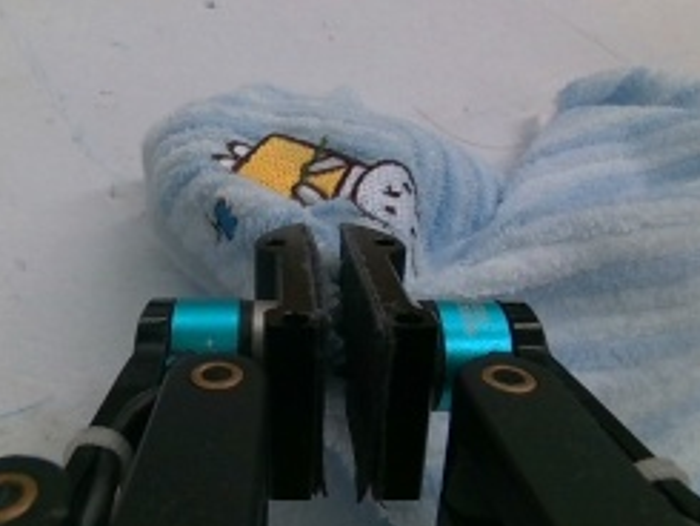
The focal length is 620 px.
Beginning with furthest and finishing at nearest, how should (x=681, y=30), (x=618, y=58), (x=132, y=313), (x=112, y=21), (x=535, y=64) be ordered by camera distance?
(x=681, y=30)
(x=618, y=58)
(x=535, y=64)
(x=112, y=21)
(x=132, y=313)

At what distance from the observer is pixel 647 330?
177 millimetres

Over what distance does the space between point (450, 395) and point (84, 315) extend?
110 mm

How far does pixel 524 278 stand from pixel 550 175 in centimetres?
6.0

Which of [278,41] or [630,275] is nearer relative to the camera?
[630,275]

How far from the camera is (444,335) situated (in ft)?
0.284

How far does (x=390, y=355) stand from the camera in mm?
82

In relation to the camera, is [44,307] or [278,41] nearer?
[44,307]

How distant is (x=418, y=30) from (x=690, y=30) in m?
0.188

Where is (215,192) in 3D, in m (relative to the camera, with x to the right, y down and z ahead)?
(-0.032, -0.016, 0.142)

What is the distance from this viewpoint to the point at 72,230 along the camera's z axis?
175 millimetres

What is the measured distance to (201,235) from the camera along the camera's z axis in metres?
0.147

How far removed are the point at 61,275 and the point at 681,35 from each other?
37.7 centimetres

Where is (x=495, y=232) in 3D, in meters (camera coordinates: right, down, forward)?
(0.041, -0.009, 0.185)

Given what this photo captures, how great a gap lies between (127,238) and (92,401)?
54 mm

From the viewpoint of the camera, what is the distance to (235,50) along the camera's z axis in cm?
26.3

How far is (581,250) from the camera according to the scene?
17.7 centimetres

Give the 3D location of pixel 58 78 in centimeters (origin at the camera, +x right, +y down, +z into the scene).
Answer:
(-11.0, -7.0, 22.0)

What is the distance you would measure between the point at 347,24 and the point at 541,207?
0.155 meters

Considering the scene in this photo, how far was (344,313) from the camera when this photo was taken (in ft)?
0.338

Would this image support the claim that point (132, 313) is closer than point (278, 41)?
Yes

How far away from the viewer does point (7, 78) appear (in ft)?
0.700

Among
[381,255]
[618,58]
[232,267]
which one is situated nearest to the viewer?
[381,255]
